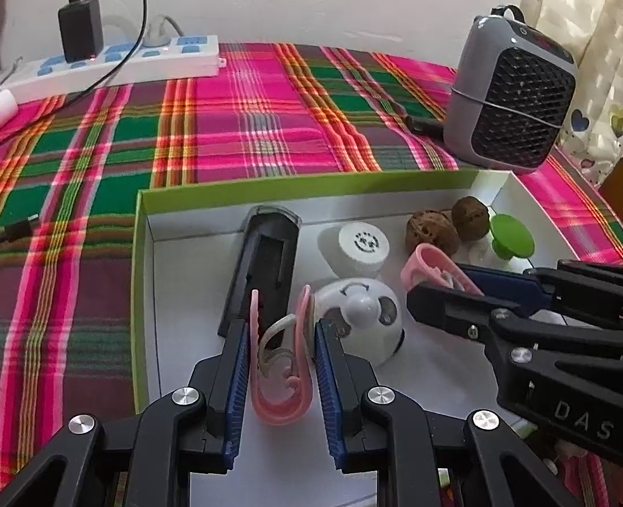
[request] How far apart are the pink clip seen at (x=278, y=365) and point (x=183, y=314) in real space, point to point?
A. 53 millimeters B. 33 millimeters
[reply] A
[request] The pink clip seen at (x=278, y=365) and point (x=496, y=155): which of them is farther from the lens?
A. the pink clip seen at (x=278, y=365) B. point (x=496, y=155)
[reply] B
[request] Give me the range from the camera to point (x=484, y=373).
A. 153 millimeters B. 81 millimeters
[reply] A
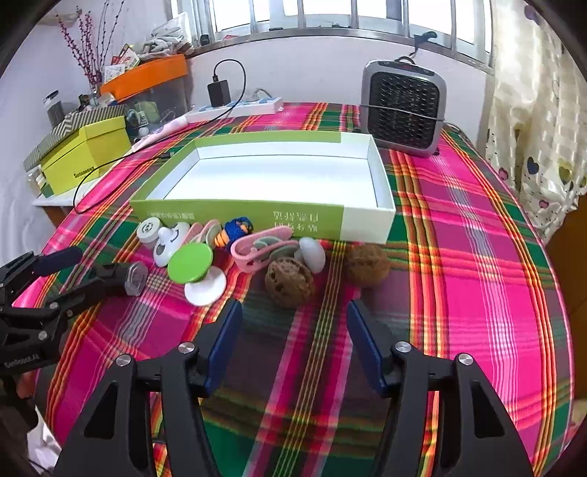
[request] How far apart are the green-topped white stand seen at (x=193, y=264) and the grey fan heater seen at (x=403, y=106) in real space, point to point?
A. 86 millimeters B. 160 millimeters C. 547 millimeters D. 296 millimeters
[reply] D
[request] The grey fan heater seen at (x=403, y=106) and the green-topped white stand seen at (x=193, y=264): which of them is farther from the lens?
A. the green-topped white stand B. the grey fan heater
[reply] B
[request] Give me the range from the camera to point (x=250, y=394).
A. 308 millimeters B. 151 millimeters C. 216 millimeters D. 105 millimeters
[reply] D
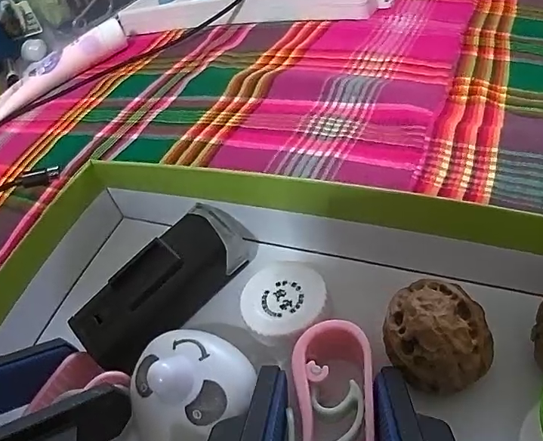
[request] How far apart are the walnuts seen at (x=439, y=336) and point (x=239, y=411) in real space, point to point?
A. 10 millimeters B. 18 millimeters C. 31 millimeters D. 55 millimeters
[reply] D
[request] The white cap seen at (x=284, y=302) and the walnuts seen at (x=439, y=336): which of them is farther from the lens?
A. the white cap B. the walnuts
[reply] A
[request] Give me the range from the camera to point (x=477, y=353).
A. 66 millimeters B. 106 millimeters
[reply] B
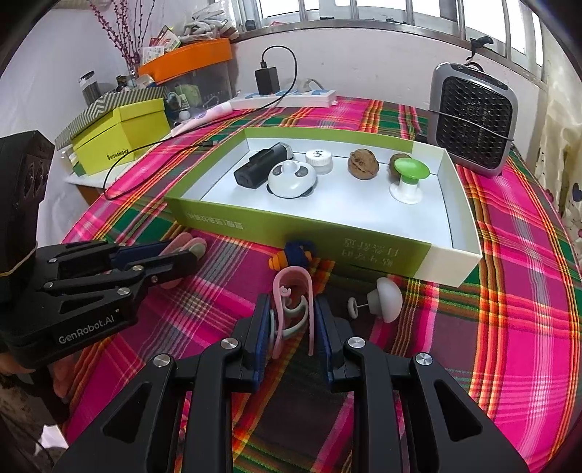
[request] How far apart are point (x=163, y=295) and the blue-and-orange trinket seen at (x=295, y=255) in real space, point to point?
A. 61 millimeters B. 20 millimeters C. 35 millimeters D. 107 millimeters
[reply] D
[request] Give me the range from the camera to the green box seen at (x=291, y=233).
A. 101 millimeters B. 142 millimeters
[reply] B
